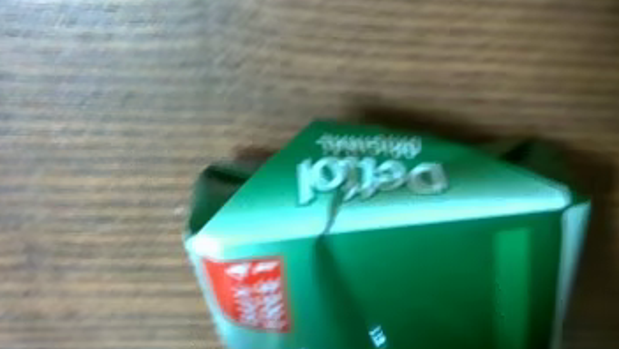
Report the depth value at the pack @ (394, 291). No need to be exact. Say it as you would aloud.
Eight centimetres
